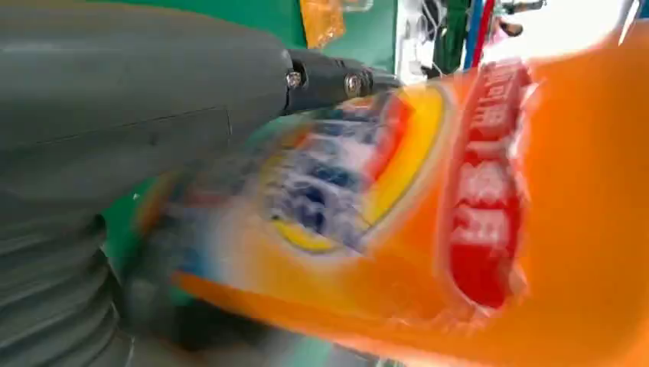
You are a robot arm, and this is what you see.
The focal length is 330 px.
What's the distance to the spot at (x=468, y=30) from the camera position? Approximately 194 centimetres.
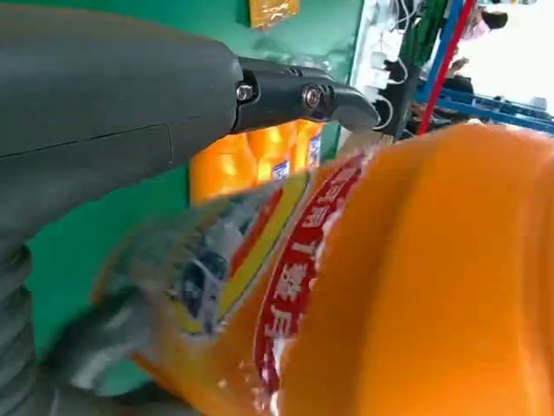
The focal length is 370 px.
What's the distance to the spot at (x=107, y=244) from the camera position? Approximately 35 centimetres.
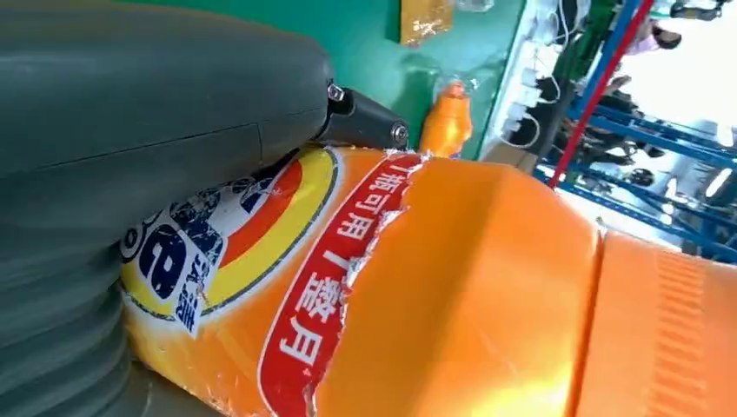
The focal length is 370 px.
What's the distance to the spot at (x=493, y=157) from the camera position? Approximately 94 centimetres.
